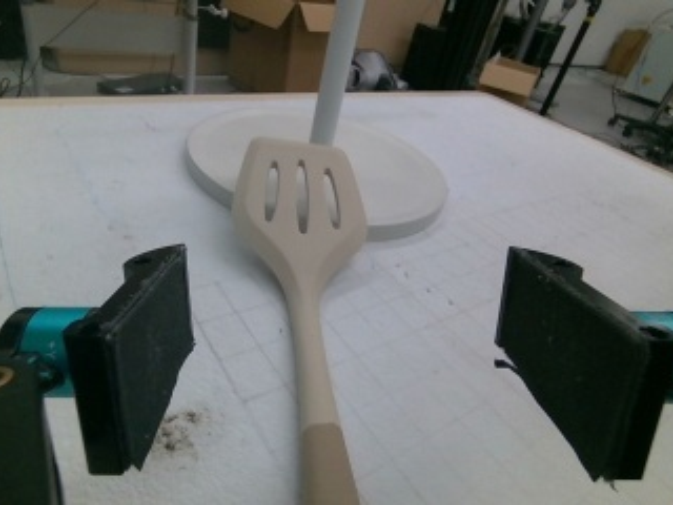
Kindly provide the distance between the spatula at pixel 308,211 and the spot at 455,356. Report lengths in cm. approx. 11.1cm
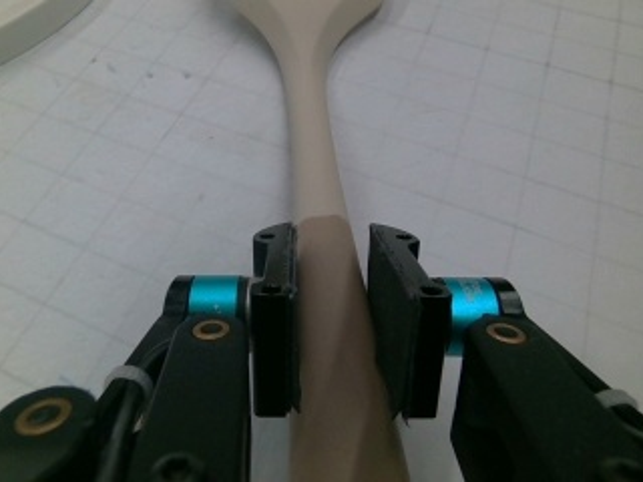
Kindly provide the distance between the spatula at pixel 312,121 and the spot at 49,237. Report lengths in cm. approx. 9.1cm
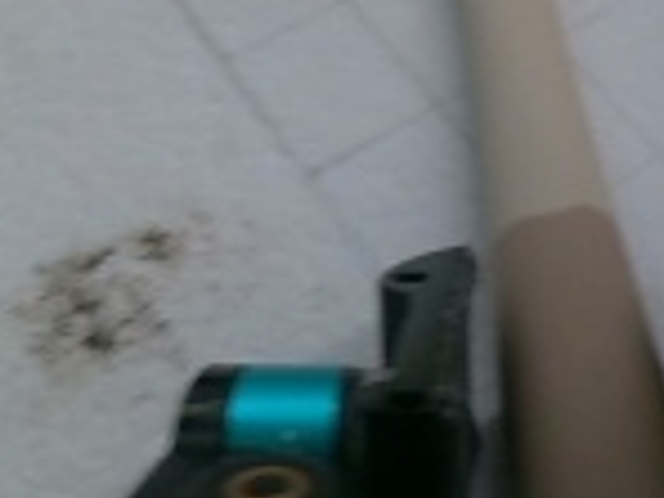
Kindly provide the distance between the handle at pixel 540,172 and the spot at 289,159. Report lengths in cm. approx. 3.8cm
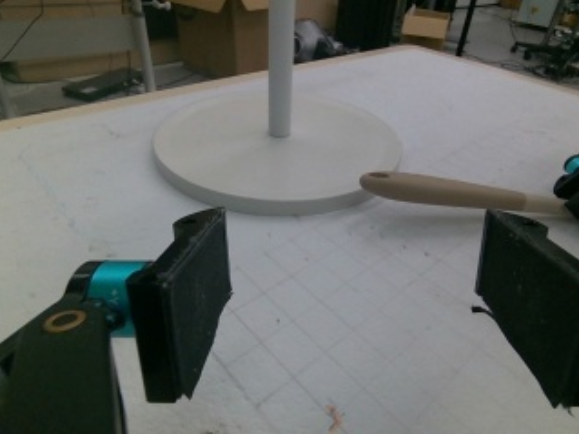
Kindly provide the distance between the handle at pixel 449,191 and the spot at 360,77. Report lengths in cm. approx. 31.9cm
